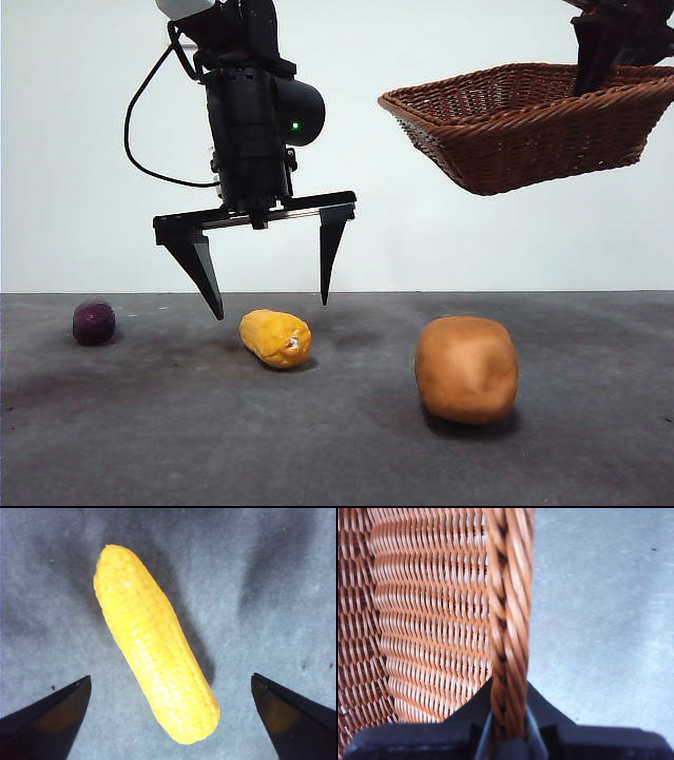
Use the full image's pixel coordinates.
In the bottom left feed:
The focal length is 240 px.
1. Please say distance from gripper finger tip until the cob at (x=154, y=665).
It measures 0.013 metres.
